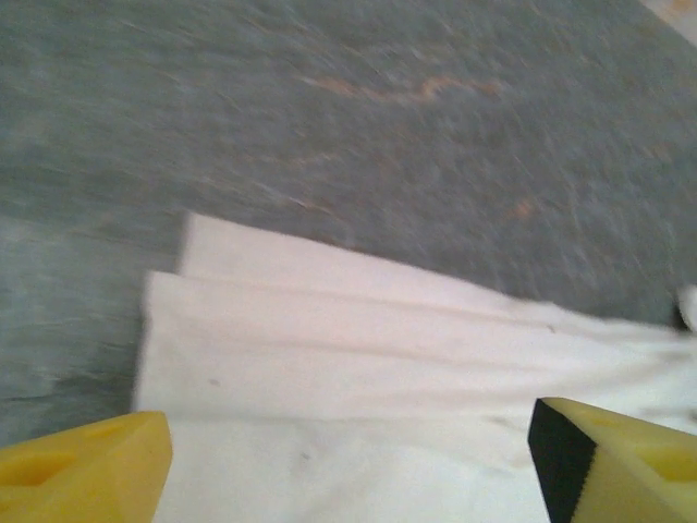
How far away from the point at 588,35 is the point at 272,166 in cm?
39.6

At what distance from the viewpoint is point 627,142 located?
1.373 ft

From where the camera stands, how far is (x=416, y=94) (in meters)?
0.295

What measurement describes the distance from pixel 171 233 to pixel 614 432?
0.601 ft

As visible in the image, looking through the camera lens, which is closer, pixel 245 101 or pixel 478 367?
pixel 245 101

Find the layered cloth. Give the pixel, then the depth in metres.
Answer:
(359, 349), 0.229 metres

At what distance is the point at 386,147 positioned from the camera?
27.1cm

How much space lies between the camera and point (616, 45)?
0.457 metres

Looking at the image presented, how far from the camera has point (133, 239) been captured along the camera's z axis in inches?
7.49

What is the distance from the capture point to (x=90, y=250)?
0.181 m

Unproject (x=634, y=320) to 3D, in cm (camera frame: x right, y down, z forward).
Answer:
(24.2, 4.8, 35.2)

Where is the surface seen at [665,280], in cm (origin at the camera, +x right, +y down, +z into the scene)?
(29.7, 1.7, 39.0)

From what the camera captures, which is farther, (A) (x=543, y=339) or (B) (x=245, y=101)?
(A) (x=543, y=339)

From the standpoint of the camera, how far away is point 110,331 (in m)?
0.178

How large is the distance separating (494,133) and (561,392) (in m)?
0.191

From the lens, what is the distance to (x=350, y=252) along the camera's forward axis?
240 millimetres

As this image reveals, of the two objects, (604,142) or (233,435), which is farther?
(604,142)

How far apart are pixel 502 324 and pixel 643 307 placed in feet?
0.572
